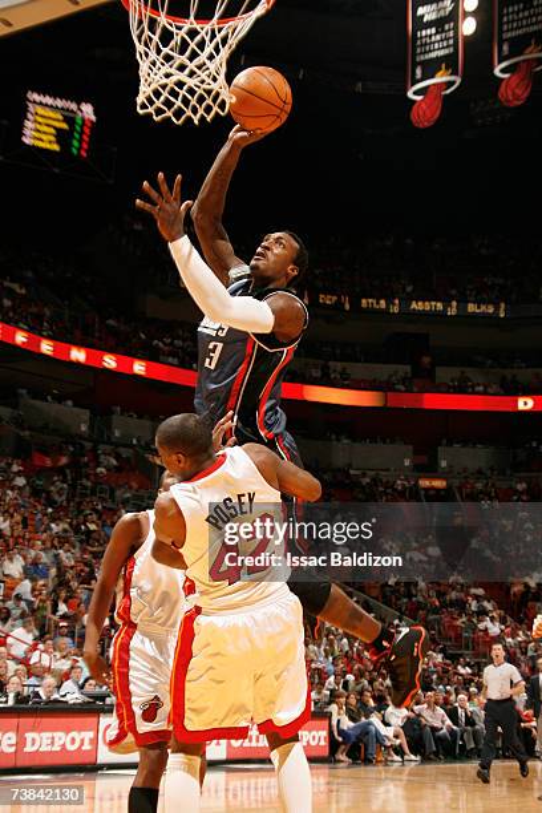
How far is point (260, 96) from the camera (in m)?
4.773
